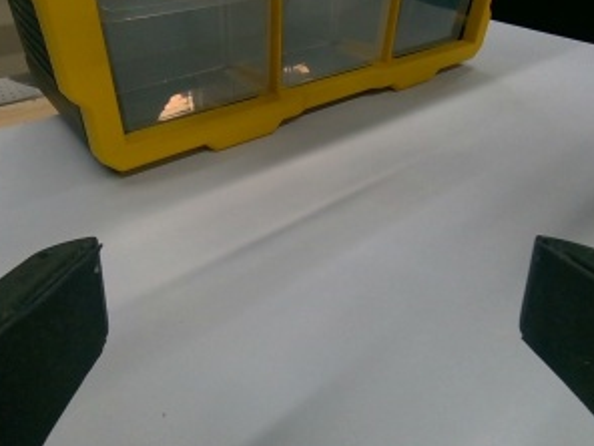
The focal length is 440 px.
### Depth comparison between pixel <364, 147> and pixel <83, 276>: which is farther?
pixel <364, 147>

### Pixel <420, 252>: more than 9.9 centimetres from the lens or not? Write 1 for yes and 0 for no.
1

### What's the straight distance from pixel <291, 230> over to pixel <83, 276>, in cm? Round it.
17 centimetres

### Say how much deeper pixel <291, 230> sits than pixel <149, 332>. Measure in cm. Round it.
6 centimetres

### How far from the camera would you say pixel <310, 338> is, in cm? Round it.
18 centimetres

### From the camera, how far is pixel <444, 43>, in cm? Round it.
44 centimetres

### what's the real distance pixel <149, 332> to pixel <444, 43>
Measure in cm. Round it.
40 centimetres

